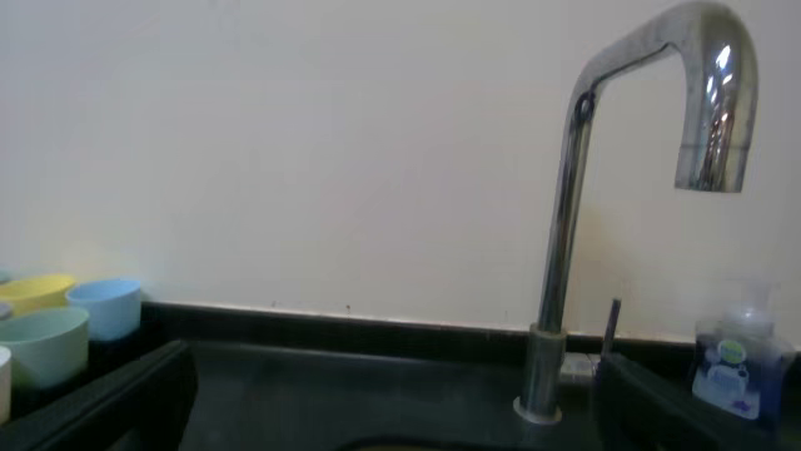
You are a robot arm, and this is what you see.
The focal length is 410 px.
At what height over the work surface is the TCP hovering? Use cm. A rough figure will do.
I'd estimate 23 centimetres.
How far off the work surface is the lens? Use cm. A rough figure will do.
It's 28 centimetres up.
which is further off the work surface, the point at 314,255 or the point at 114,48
It's the point at 114,48.
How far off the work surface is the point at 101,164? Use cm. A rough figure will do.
It's 23 centimetres up.
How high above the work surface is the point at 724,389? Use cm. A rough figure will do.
It's 3 centimetres up.
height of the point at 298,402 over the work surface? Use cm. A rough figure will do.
It's 0 centimetres up.
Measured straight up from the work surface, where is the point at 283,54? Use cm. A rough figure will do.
It's 37 centimetres up.
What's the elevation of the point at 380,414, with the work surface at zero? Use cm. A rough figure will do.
Its height is 0 centimetres.
